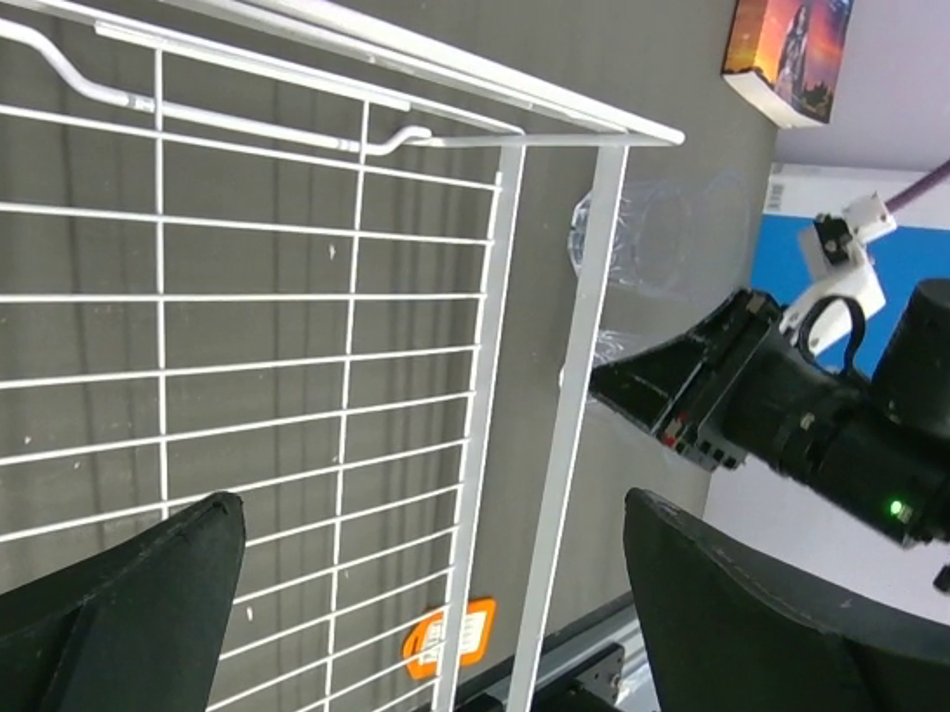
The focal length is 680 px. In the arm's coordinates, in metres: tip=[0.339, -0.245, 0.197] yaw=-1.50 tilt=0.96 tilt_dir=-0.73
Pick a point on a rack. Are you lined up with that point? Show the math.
Rack: pixel (107, 352)
Going straight down, the gripper lands at: (117, 385)
Error right in the picture ≈ -0.002 m
Error up in the picture ≈ 0.014 m
Picture right, in the arm's axes = (cos(yaw), sin(yaw)) = (cos(-1.50), sin(-1.50)) = (0.071, -0.997)
Picture up, in the arm's axes = (-sin(yaw), cos(yaw)) = (0.997, 0.071)
Move = error right × picture right + error up × picture up = -0.002 × (0.071, -0.997) + 0.014 × (0.997, 0.071) = (0.014, 0.003) m
Target = tip + move = (0.339, -0.245) + (0.014, 0.003) = (0.353, -0.242) m
Distance to move = √(0.014² + 0.003²) = 0.014 m
Lined up (within 0.02 m)? 0.014 < 0.02, so yes
